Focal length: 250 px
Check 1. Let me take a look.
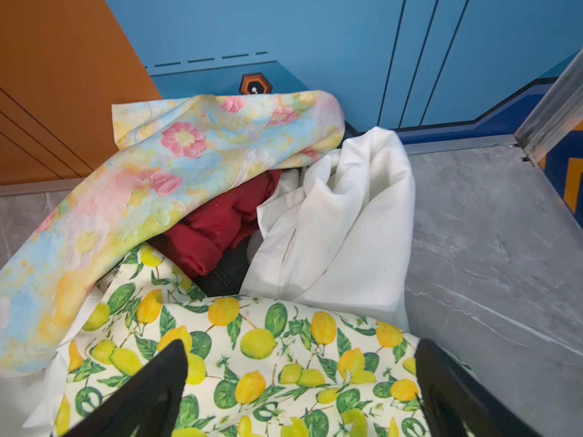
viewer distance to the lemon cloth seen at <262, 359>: 7.2 inches.
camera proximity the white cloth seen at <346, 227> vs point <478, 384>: Point <478, 384>.
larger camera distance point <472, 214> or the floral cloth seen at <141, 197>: Point <472, 214>.
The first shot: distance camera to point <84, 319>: 8.6 inches.
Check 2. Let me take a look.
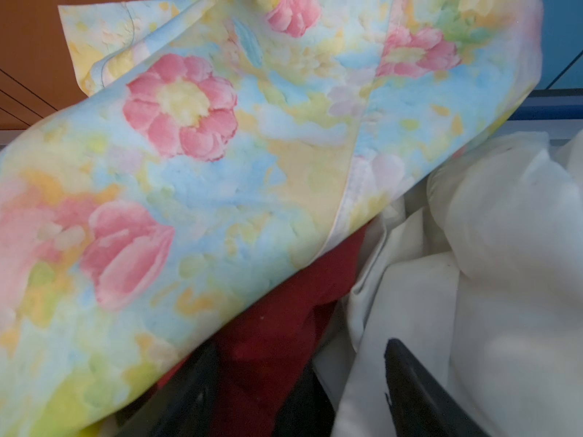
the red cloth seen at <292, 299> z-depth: 3.6 inches.
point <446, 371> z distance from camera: 3.8 inches.
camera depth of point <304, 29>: 5.5 inches.
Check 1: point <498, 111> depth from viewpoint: 15.0 inches.
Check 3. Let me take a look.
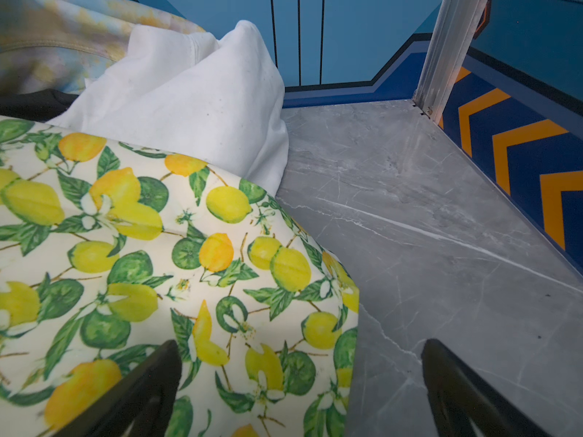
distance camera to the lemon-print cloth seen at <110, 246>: 5.5 inches.
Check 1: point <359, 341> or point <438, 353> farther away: Point <359, 341>.
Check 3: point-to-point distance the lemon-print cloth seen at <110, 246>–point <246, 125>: 4.6 inches.
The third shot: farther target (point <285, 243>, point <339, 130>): Point <339, 130>.
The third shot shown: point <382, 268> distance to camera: 7.9 inches.
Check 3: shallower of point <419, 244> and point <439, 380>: Point <439, 380>.
